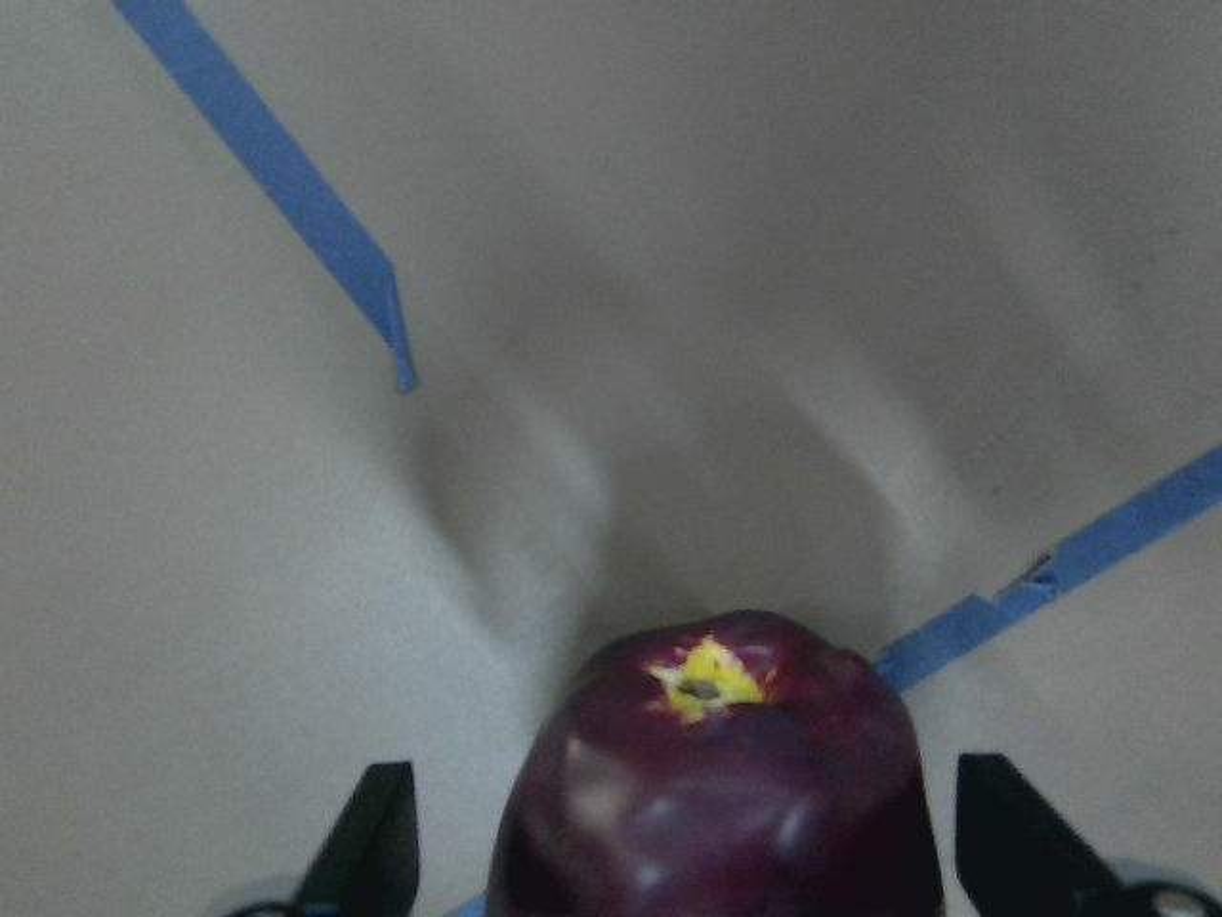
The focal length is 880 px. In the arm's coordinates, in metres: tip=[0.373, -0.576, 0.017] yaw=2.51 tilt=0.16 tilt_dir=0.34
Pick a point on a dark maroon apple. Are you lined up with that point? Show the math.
Dark maroon apple: pixel (722, 768)
Going straight down, the gripper lands at: (682, 784)
Offset right in the image ≈ 0.006 m
Offset up in the image ≈ 0.017 m
Image right, in the arm's axes = (cos(yaw), sin(yaw)) = (cos(2.51), sin(2.51)) = (-0.807, 0.590)
Image up, in the arm's axes = (-sin(yaw), cos(yaw)) = (-0.590, -0.807)
Move = offset right × image right + offset up × image up = 0.006 × (-0.807, 0.590) + 0.017 × (-0.590, -0.807) = (-0.015, -0.010) m
Goal = tip + move = (0.373, -0.576) + (-0.015, -0.010) = (0.358, -0.586) m
Distance to move = √((-0.015)² + (-0.010)²) = 0.018 m
Lined up (within 0.02 m)? 0.018 < 0.02, so yes
